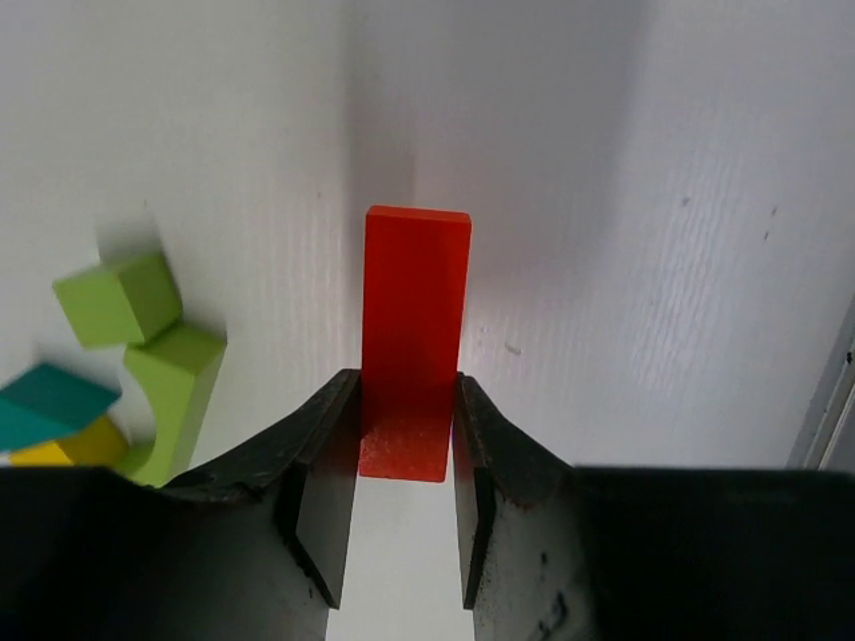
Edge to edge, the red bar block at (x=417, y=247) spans 25 mm.
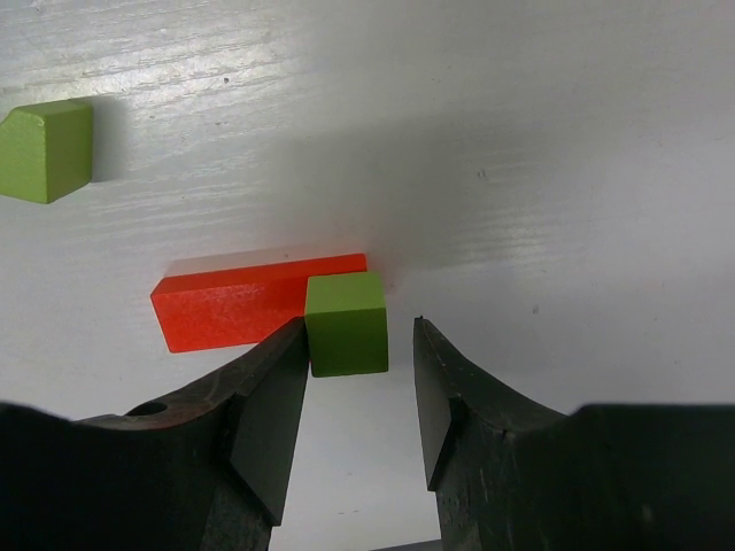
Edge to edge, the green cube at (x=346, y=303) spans 24 mm.
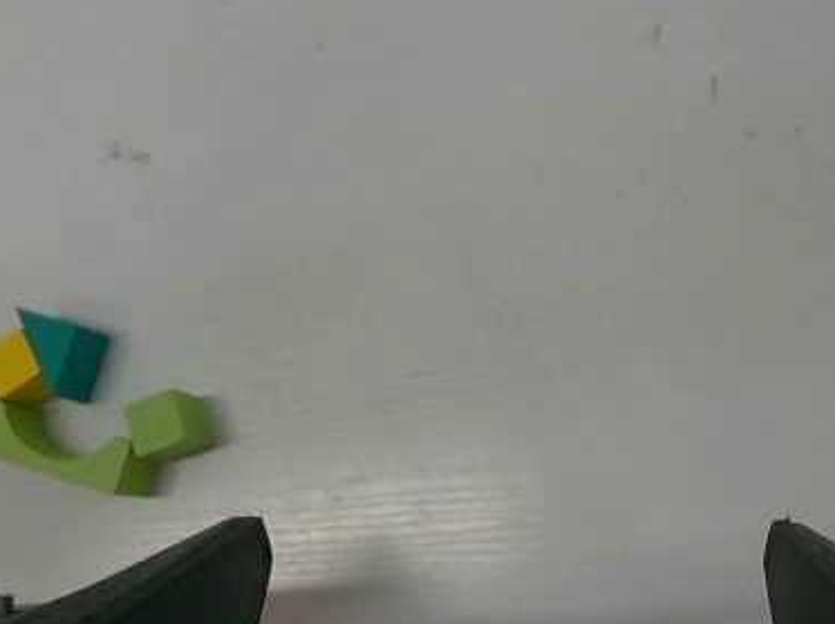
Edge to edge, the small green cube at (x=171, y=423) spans 36 mm.
